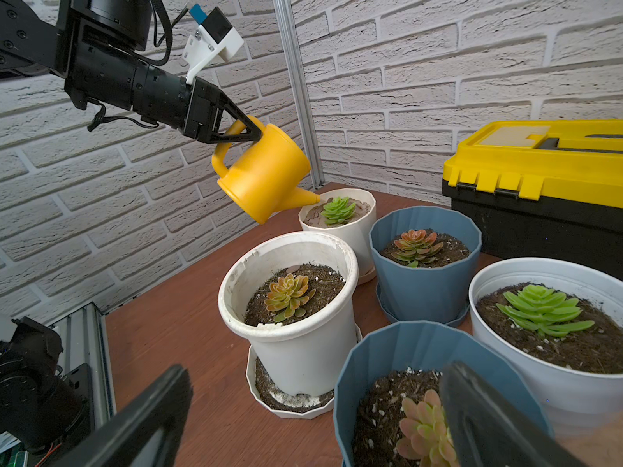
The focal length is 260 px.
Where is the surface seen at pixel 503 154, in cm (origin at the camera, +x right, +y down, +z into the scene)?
(27.2, -10.5, 36.4)

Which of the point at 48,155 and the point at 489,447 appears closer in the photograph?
the point at 489,447

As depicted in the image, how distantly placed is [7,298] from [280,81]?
0.822 meters

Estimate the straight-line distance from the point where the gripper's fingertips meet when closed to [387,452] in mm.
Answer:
164

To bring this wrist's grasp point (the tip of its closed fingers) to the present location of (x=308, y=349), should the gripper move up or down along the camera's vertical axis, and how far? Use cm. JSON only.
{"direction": "down", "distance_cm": 6.2}

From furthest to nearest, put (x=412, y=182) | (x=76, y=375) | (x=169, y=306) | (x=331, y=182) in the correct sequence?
(x=331, y=182)
(x=412, y=182)
(x=169, y=306)
(x=76, y=375)

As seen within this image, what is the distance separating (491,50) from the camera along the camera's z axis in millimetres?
457

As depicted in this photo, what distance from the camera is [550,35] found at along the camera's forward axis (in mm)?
395

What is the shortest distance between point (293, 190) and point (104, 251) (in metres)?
0.522

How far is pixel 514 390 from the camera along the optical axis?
0.607 ft

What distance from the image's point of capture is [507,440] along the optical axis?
2.73 inches

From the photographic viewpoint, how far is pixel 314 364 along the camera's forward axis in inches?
11.47

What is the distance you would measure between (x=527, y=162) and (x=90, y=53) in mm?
542

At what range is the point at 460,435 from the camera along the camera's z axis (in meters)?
0.091

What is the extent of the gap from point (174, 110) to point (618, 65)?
0.615 meters

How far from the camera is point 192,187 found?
0.733 m

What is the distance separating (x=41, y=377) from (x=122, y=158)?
1.478ft

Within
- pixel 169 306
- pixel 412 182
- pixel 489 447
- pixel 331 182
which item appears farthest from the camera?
pixel 331 182

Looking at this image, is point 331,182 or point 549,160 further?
point 331,182

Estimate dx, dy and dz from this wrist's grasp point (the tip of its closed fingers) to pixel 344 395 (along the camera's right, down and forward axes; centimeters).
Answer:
(2.4, 7.4, 11.9)

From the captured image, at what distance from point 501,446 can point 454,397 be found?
0.070 ft

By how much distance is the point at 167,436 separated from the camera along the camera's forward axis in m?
0.081

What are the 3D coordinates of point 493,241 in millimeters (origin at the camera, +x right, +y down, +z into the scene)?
(310, 13, 440)

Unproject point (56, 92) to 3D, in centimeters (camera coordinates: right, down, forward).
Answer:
(-49.9, -25.9, 52.0)

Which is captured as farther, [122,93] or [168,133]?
[168,133]

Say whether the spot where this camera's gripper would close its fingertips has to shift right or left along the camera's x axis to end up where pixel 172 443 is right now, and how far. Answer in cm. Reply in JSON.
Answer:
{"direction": "left", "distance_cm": 4.6}

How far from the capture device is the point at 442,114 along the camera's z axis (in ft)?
1.869
